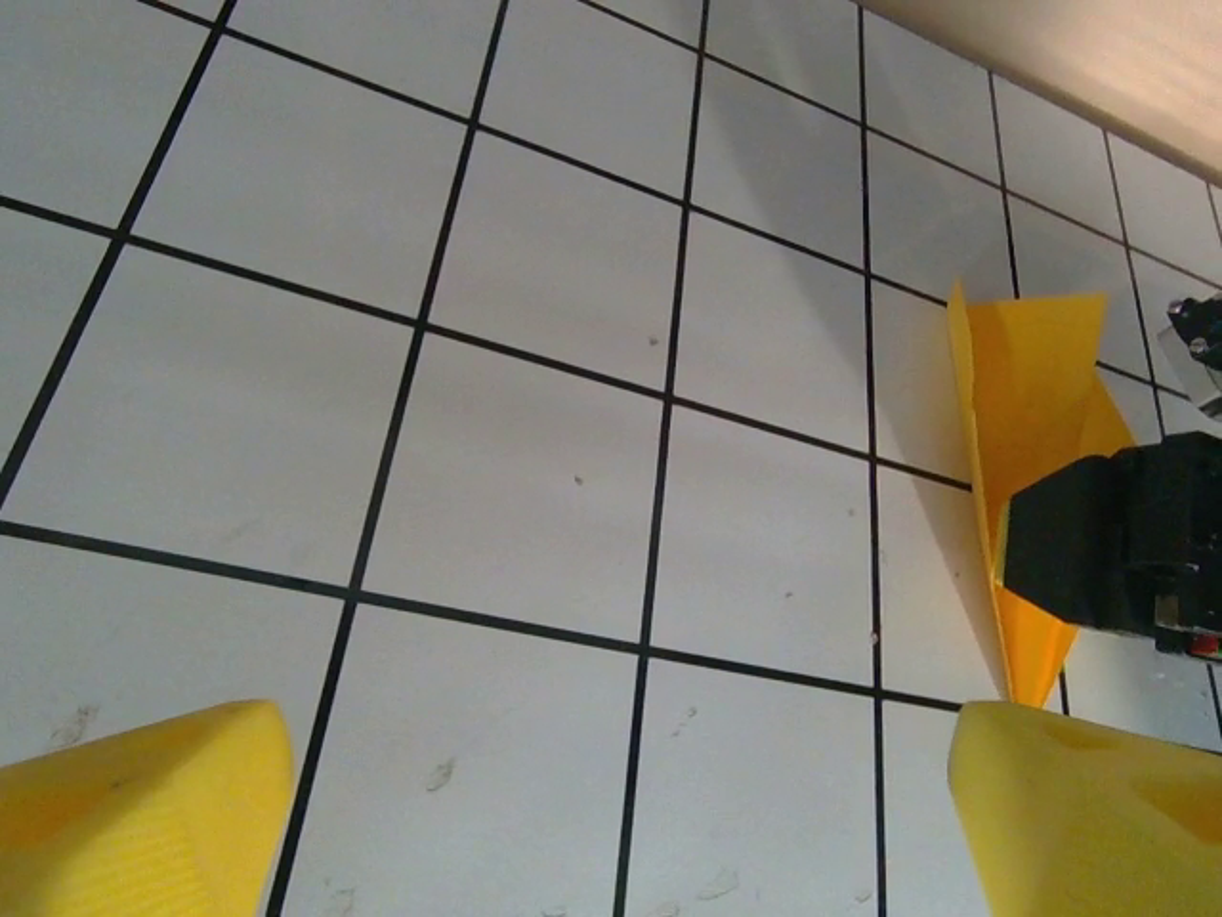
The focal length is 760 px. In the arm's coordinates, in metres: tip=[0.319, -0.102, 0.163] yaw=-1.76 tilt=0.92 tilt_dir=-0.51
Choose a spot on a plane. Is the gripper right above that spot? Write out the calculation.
Plane: at (1022, 413)
Where the gripper would land: (415, 758)
Offset right in the image ≈ 0.265 m
Offset up in the image ≈ 0.156 m
Image right, in the arm's axes = (cos(yaw), sin(yaw)) = (cos(-1.76), sin(-1.76)) = (-0.188, -0.982)
Image up, in the arm's axes = (-sin(yaw), cos(yaw)) = (0.982, -0.188)
Move = offset right · image right + offset up · image up = 0.265 · (-0.188, -0.982) + 0.156 · (0.982, -0.188) = (0.103, -0.290) m
Goal = tip + move = (0.319, -0.102) + (0.103, -0.290) = (0.422, -0.392) m
Distance to move = √(0.103² + (-0.290)²) = 0.308 m
Lined up (within 0.02 m)? 0.308 ≥ 0.02, so no
